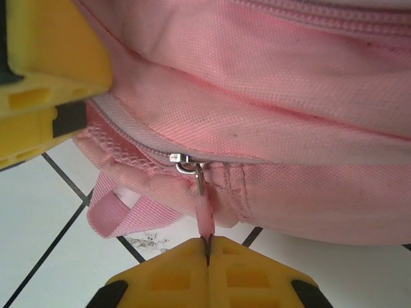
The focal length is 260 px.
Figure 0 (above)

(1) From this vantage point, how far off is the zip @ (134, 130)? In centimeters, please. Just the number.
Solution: 9.8
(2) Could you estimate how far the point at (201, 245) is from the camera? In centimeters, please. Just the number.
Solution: 8.3
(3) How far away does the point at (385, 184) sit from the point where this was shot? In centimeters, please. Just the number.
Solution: 8.9
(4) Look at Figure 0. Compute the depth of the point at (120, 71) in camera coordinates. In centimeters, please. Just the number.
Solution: 10.2
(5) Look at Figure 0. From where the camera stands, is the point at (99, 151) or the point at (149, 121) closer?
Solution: point at (149, 121)
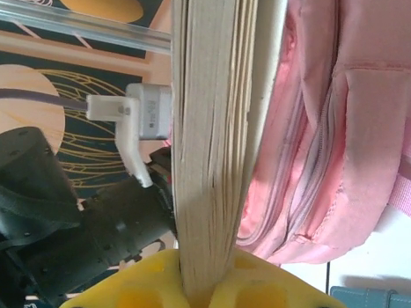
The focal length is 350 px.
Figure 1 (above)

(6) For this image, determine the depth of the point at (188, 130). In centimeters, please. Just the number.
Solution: 6.5
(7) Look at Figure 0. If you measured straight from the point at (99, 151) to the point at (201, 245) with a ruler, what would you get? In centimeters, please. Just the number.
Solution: 6.7
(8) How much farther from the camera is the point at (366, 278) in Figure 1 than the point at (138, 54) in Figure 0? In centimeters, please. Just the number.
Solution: 18.2
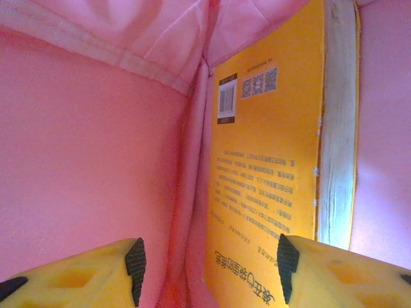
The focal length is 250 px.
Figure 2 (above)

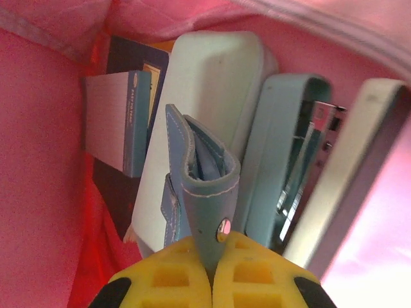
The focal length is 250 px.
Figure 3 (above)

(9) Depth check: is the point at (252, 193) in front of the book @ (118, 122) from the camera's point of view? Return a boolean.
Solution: True
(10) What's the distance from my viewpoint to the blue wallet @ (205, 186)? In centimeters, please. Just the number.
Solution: 6.0
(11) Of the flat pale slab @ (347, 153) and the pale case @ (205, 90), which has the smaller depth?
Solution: flat pale slab
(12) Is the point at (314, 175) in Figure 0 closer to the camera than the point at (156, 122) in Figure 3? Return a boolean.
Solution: True
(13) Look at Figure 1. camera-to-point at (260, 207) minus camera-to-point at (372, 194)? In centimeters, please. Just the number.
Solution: 7.9
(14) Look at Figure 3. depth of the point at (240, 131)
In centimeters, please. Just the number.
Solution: 14.8
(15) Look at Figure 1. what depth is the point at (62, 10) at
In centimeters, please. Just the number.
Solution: 74.7
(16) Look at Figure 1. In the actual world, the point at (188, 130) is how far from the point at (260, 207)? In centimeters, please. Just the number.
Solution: 26.4
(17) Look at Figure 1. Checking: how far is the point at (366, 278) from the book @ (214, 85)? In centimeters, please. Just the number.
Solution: 28.2
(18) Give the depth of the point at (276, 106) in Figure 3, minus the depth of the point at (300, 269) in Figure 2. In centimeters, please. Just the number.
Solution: 6.5
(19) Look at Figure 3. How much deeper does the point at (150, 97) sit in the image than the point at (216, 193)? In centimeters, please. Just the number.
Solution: 15.2
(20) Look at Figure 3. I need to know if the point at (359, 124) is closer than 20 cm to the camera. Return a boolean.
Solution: True
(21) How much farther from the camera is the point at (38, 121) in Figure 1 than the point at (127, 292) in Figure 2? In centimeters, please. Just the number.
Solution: 68.9
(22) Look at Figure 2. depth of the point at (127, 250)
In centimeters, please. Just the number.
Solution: 7.3
